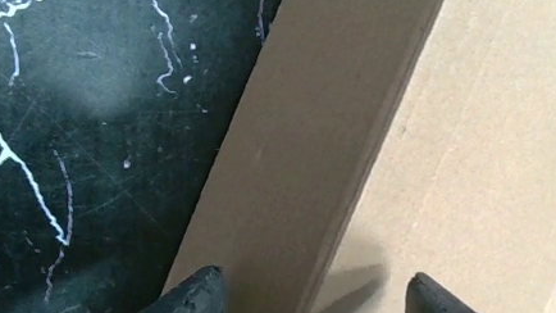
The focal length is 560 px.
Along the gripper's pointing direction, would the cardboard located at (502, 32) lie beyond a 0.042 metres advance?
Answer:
Yes
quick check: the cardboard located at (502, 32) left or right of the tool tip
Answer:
Right
